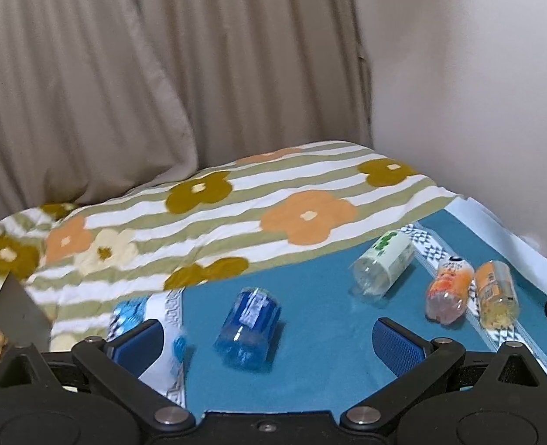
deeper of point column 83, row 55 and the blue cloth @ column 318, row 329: point column 83, row 55
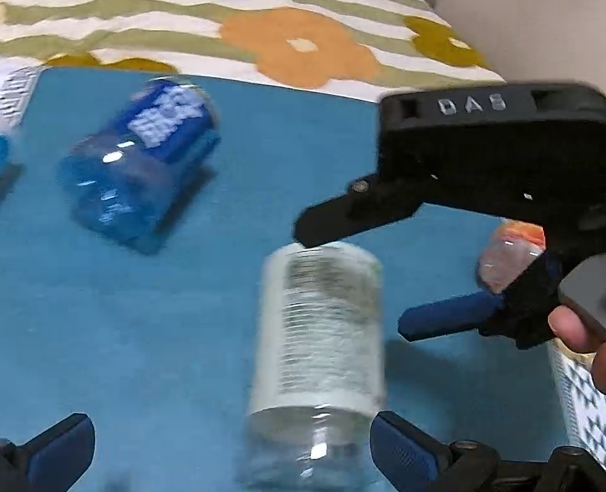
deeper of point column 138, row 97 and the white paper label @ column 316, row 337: point column 138, row 97
